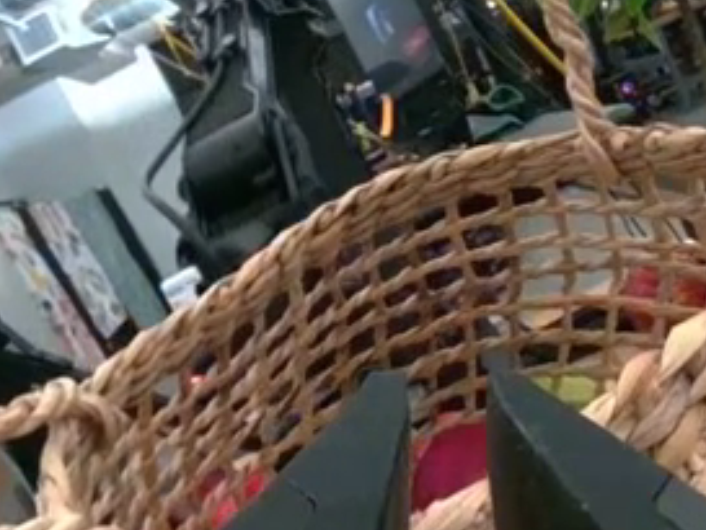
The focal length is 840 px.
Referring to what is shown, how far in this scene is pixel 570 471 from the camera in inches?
2.92

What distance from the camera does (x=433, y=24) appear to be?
104.4cm

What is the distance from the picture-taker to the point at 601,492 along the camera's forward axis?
70mm

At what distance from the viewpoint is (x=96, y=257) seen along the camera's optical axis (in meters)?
5.19

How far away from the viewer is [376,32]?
4.212ft

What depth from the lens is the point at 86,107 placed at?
5.14 meters

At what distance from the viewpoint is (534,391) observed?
9.5cm

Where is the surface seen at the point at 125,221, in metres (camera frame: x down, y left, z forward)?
(-0.277, 1.423, 5.235)

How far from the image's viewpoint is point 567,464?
0.247ft

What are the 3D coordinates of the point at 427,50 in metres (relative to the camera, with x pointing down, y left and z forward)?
(-0.282, -0.100, 1.083)

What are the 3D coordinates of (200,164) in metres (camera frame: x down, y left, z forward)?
(-0.067, 0.101, 0.552)

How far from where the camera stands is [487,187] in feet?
1.29
